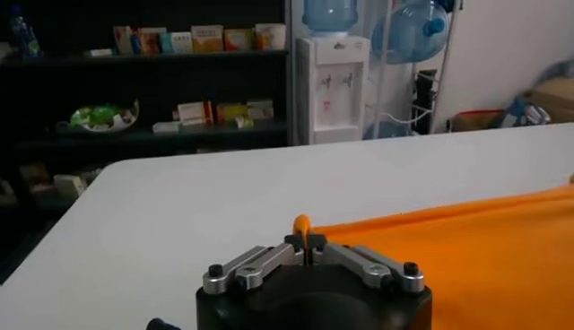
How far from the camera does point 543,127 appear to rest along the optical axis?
0.56m

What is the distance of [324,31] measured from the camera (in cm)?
139.0

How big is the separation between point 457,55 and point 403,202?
73.84 inches

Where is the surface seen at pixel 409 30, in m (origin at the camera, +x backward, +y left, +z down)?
(-1.349, -0.552, -0.630)

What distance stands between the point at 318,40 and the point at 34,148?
4.714ft

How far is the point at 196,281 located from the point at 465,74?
2163mm

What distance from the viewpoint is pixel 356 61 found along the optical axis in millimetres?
1363

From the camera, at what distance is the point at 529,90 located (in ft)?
6.63

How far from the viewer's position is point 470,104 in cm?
201.1

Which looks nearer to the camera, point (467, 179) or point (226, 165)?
point (467, 179)

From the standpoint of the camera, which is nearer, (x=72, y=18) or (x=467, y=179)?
(x=467, y=179)

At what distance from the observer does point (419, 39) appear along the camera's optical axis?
4.348 feet

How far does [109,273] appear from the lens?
281 mm

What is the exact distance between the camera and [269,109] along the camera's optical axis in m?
1.67

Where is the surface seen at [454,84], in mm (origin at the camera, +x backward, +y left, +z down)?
(-1919, -1080, -544)

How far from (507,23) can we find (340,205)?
211.5 centimetres

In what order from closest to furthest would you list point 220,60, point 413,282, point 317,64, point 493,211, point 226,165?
point 413,282
point 493,211
point 226,165
point 317,64
point 220,60

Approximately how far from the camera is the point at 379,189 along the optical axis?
392 mm

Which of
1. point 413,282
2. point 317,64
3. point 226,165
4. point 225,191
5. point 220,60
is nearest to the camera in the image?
point 413,282

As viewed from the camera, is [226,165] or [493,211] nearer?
[493,211]

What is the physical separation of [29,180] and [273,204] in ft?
6.36

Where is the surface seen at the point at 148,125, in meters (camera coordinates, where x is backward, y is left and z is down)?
(-1.615, 0.778, -0.229)

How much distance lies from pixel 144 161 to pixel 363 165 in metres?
0.36
